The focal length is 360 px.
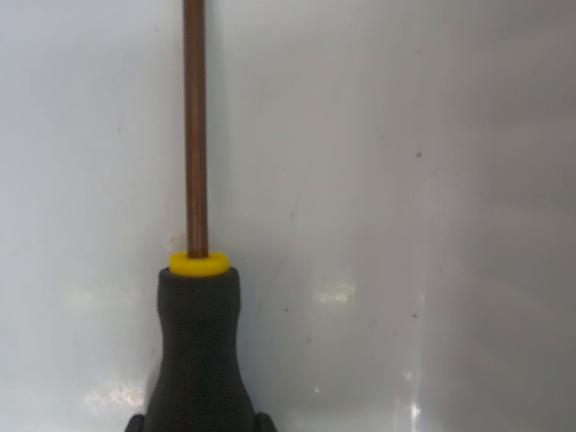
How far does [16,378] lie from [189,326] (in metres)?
0.060

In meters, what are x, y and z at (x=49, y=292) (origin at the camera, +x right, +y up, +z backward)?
(-0.065, -0.020, -0.086)

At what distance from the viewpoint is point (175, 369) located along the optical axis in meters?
0.077

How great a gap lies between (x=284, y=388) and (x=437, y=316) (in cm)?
4.4

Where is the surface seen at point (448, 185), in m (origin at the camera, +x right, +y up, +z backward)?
(0.037, 0.007, -0.097)

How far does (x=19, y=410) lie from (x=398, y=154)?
0.405ft

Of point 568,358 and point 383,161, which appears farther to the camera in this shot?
point 383,161

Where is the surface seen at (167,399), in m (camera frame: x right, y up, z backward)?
(-0.027, -0.039, -0.076)

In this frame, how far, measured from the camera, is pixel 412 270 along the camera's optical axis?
0.333 feet

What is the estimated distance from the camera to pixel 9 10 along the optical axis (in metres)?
0.075

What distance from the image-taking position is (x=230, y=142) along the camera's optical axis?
0.294 feet

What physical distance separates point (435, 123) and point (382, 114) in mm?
12

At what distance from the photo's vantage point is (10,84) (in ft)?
0.253

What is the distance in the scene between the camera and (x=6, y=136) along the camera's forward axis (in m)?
0.079

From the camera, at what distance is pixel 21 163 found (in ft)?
0.263

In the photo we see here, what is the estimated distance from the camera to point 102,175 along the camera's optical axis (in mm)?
85

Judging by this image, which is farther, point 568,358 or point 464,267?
point 464,267

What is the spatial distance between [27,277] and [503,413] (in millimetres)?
118

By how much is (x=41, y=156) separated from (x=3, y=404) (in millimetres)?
69

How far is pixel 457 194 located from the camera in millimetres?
96
